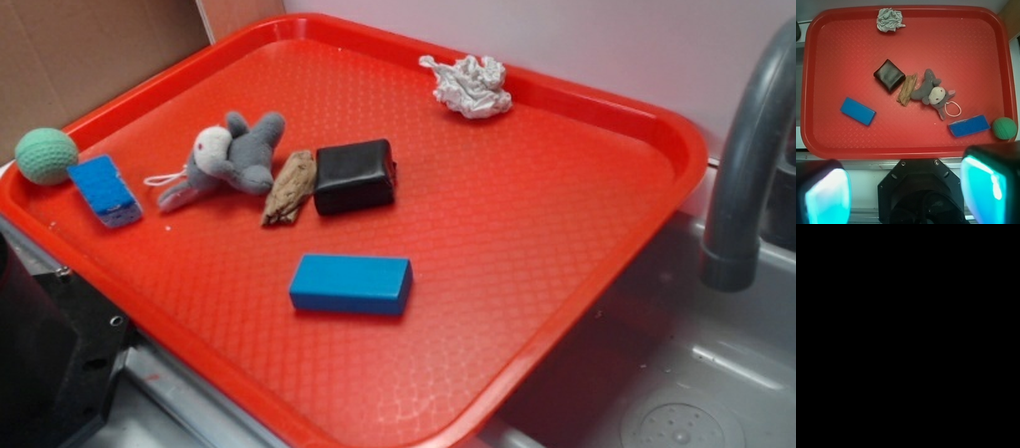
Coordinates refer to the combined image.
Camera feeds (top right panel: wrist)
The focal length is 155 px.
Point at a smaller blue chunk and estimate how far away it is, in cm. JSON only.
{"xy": [969, 125], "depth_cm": 27.4}
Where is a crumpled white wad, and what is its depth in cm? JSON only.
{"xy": [889, 20], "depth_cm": 28.9}
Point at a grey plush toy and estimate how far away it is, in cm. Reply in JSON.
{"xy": [933, 93], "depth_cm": 27.1}
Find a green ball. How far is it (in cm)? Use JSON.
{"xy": [1004, 127], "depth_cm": 25.8}
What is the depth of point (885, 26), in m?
0.29
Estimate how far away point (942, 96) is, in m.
0.27
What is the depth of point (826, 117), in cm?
28.2
